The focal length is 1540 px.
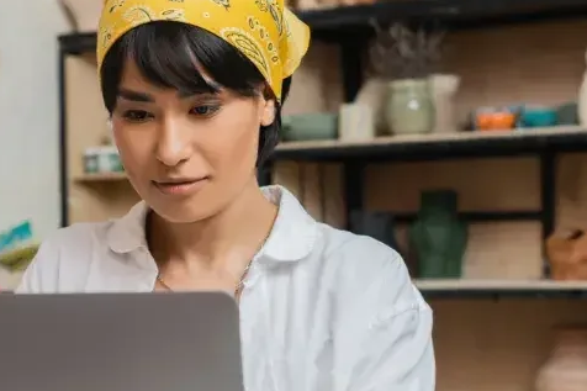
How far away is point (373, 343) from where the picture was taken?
162cm

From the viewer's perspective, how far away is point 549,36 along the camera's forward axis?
4185 millimetres

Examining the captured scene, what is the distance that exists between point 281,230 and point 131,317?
631mm

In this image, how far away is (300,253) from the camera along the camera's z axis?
1699 millimetres

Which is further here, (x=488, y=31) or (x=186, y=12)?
(x=488, y=31)

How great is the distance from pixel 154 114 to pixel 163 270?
0.27m

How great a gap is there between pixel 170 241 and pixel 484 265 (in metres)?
2.53

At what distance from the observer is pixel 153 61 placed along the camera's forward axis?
154cm

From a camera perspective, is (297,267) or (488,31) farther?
(488,31)

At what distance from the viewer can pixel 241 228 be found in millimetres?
1739

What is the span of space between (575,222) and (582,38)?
0.49 m

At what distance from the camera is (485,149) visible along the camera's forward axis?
413 cm

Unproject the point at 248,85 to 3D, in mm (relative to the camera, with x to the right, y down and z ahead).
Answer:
(-47, -114, 1604)

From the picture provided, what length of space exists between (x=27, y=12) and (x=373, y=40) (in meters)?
0.99

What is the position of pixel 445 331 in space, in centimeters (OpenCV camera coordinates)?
(42, 38, 433)

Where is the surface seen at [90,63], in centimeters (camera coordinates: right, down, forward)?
(-59, -38, 444)

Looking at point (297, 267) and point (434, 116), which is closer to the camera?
point (297, 267)

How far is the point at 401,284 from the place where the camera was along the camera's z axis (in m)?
1.67

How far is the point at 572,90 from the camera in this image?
4.15 m

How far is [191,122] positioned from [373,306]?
0.28 m

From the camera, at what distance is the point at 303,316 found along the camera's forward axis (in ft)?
5.47
